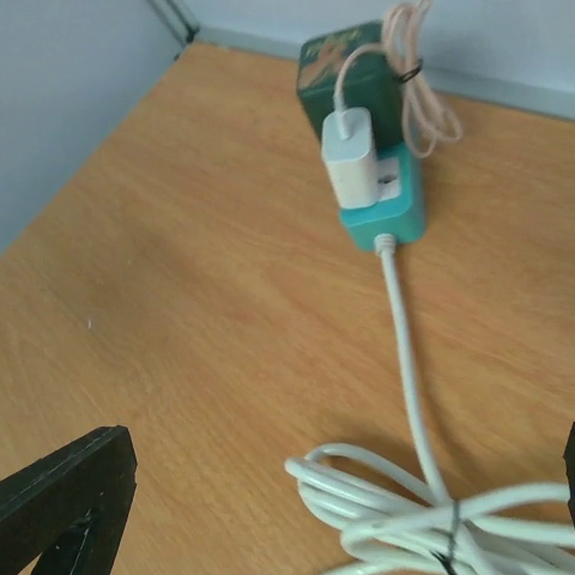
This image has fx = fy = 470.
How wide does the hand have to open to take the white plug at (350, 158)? About 28 mm.
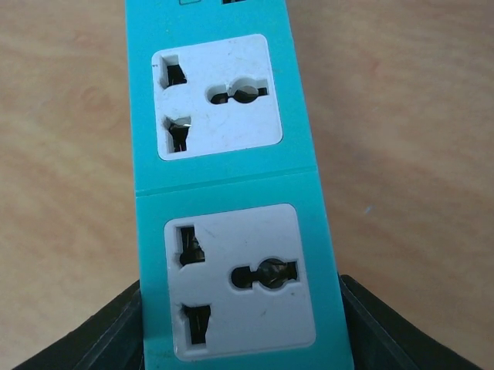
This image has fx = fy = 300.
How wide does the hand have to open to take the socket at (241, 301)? About 33 mm.
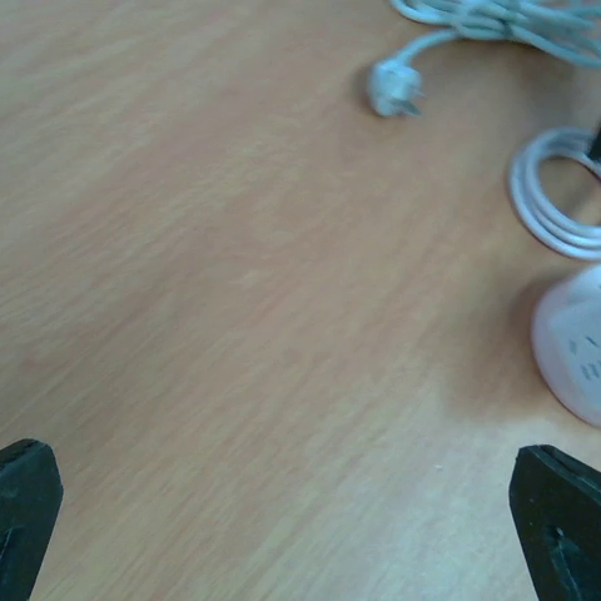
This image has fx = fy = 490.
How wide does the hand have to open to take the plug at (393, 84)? About 35 mm.
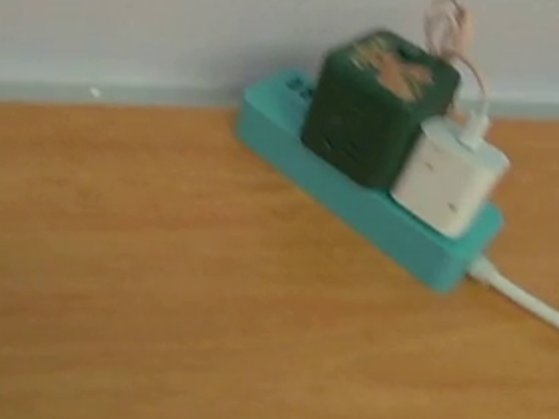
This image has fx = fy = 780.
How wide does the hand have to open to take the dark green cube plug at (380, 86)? About 56 mm.
